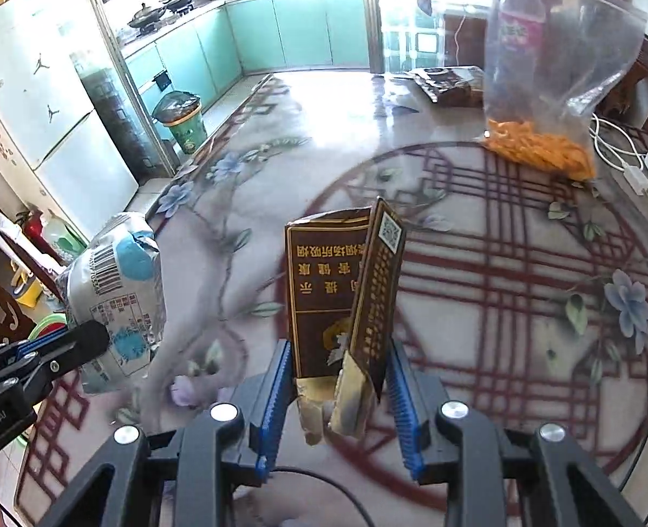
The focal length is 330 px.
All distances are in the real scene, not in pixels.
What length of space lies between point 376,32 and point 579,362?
1082mm

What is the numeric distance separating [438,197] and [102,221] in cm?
182.9

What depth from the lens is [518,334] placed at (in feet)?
0.811

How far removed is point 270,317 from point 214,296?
68 mm

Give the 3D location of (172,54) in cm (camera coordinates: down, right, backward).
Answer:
(-139.3, -103.4, -174.4)

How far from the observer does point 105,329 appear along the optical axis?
148mm

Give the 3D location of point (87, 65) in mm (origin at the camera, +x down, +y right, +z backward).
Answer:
(-1075, -1315, -1234)

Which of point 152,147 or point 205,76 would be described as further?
point 205,76

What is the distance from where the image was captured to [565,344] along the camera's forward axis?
231mm

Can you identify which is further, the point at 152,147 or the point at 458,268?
the point at 152,147

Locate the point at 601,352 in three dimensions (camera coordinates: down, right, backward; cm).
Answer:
(8.2, 25.1, -21.6)

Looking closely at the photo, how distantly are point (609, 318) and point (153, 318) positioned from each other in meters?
0.378

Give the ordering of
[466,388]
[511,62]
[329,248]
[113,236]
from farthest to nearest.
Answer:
[511,62] → [466,388] → [113,236] → [329,248]

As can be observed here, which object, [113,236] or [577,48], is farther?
[577,48]

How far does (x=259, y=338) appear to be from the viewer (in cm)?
28.6

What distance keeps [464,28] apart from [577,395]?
3.389ft

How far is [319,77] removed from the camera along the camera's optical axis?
0.587 metres

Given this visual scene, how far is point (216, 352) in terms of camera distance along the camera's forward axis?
0.930ft

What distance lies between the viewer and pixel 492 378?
23.0 centimetres

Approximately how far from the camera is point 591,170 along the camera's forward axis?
0.316 m

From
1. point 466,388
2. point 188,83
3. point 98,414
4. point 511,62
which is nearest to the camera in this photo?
point 466,388

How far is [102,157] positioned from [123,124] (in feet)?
0.833

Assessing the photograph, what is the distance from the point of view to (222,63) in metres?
2.268
